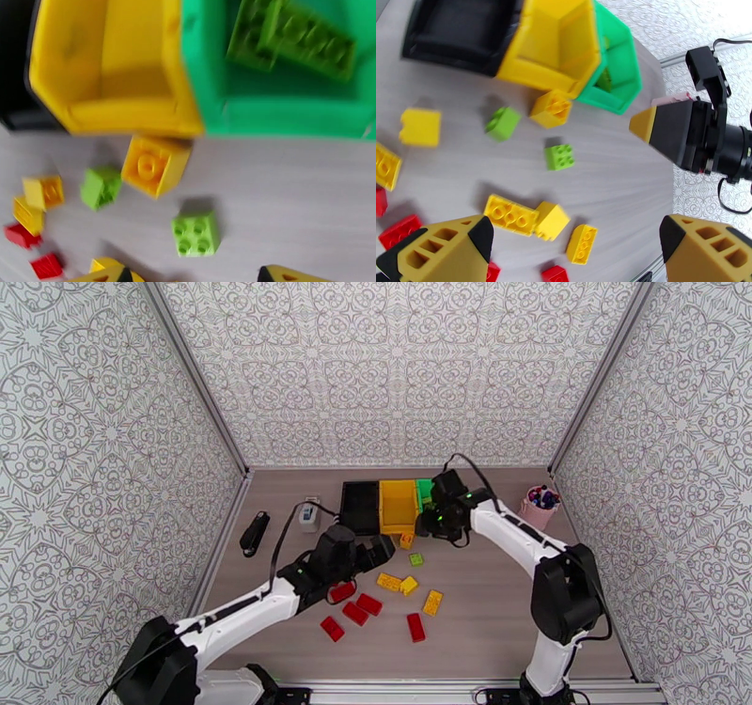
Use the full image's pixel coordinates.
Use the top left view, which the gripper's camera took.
Measure the sideways offset of the lime green lego located at <197, 234> from the jaws. Use centimeters.
0.4 left

How far forward is the lime green lego located at <197, 234>, measured from the fingertips along where the gripper points, in centimeters? Digits only.
8.0

